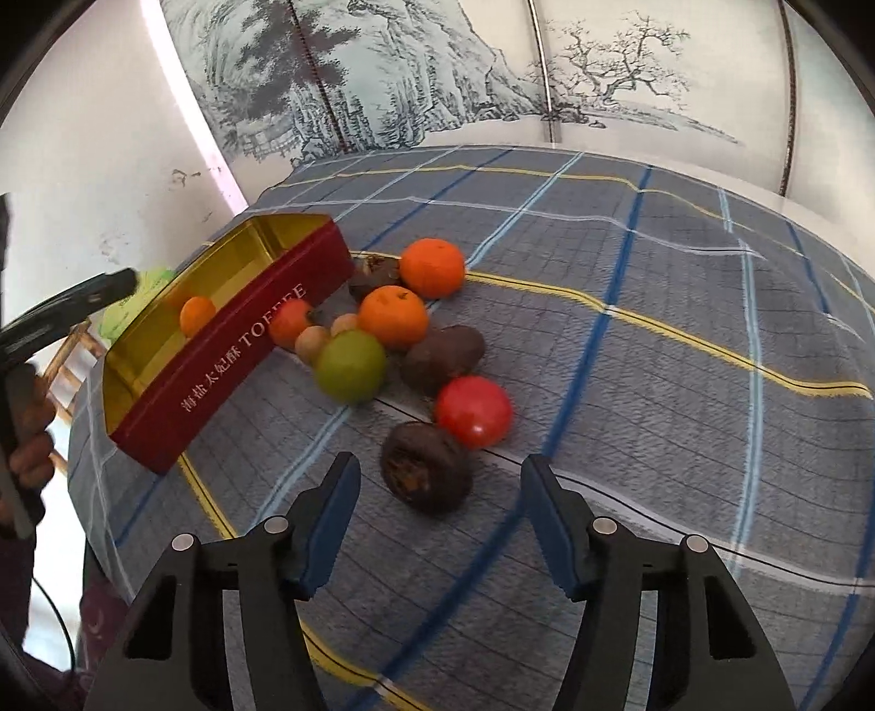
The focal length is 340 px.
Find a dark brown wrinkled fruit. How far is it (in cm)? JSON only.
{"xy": [424, 465], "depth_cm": 11.7}
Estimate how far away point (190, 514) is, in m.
0.148
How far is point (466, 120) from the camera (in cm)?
55.6
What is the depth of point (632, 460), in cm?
12.4
